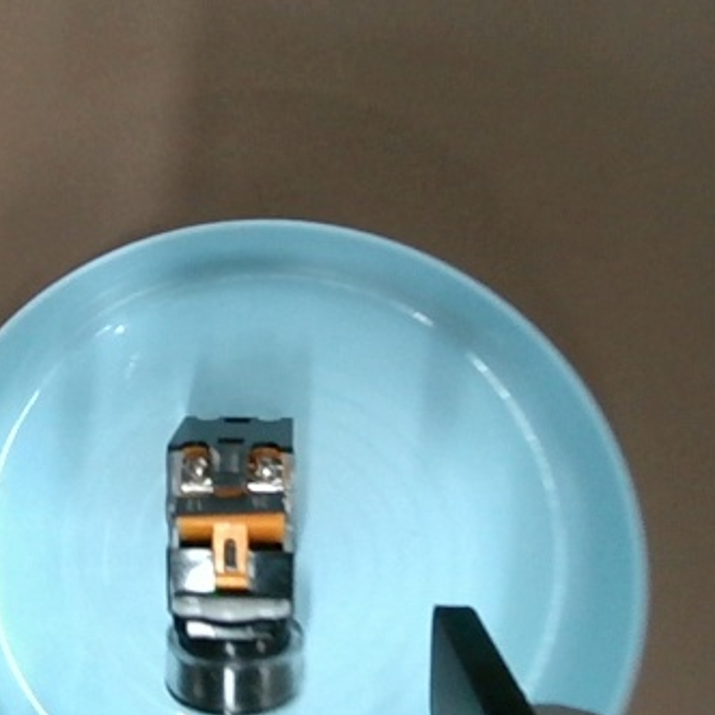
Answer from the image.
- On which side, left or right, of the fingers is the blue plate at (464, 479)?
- Confirmed: right.
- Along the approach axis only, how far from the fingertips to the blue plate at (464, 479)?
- It's 5.5cm.
